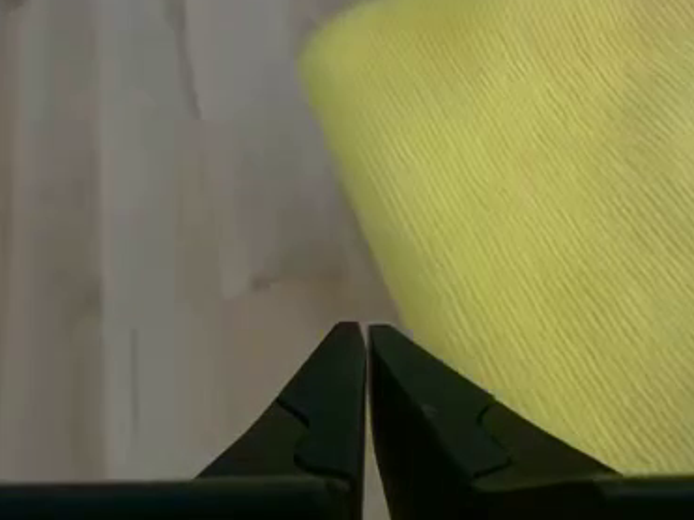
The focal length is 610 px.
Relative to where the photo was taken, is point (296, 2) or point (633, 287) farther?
point (296, 2)

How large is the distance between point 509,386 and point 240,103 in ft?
0.49

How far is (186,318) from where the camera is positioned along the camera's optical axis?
0.20m

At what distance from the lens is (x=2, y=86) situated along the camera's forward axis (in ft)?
0.95

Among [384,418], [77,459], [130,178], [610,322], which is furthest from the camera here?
[130,178]

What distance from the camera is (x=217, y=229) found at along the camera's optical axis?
0.701 ft

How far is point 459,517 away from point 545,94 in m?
0.14

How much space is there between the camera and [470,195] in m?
0.17

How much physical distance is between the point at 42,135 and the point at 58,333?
10.1 cm

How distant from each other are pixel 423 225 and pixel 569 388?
0.05 meters

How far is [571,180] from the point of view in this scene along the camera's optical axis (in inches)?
6.48

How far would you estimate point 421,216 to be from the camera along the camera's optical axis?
0.17 meters

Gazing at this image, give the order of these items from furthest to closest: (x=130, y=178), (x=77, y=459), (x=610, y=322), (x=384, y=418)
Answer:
(x=130, y=178) → (x=77, y=459) → (x=610, y=322) → (x=384, y=418)

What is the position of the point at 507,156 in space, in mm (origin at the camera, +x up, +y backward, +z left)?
(29, -169, -44)

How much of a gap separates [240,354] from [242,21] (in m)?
0.15

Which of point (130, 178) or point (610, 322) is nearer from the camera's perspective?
point (610, 322)

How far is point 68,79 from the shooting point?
275 mm

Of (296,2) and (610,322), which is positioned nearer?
(610,322)

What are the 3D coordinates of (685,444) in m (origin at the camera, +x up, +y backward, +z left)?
(-0.040, -0.137, -0.074)

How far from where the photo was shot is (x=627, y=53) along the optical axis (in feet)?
0.57

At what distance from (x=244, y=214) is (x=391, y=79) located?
0.07 meters

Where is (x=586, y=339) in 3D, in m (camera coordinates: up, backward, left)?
(-0.019, -0.148, -0.057)

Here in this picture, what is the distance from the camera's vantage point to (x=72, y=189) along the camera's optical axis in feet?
0.80
